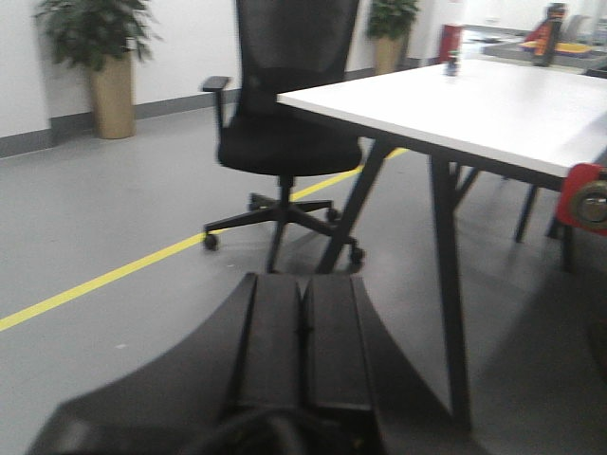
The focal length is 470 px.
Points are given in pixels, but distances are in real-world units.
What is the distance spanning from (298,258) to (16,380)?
100.3 centimetres

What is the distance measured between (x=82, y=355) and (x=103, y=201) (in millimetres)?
1090

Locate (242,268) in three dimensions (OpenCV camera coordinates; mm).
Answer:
(-189, 236, 1761)

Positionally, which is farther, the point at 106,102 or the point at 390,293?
the point at 106,102

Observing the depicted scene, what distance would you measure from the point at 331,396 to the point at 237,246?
1.844 metres

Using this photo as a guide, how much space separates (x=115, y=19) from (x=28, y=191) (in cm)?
114.5

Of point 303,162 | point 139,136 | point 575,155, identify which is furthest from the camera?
point 139,136

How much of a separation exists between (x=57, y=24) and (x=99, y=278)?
1.875 metres

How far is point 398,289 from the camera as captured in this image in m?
1.704

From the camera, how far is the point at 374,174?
119.1 cm

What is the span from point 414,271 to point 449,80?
0.728m

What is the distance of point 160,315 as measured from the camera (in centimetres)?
149.3

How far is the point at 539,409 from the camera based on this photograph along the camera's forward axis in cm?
124.0

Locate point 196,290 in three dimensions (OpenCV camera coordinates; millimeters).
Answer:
(-330, 292, 1615)

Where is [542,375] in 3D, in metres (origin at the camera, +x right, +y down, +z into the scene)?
(0.719, 0.489, 1.354)

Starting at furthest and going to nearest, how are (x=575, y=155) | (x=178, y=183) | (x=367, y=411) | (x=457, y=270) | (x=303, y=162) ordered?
1. (x=178, y=183)
2. (x=303, y=162)
3. (x=457, y=270)
4. (x=575, y=155)
5. (x=367, y=411)

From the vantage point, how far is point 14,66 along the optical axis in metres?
2.696

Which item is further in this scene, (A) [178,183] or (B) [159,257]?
(A) [178,183]

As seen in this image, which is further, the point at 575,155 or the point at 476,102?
the point at 476,102

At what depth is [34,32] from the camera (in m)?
2.762

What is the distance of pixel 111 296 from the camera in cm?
157.5

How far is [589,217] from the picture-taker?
67.6 cm

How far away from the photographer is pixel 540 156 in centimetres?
82.4
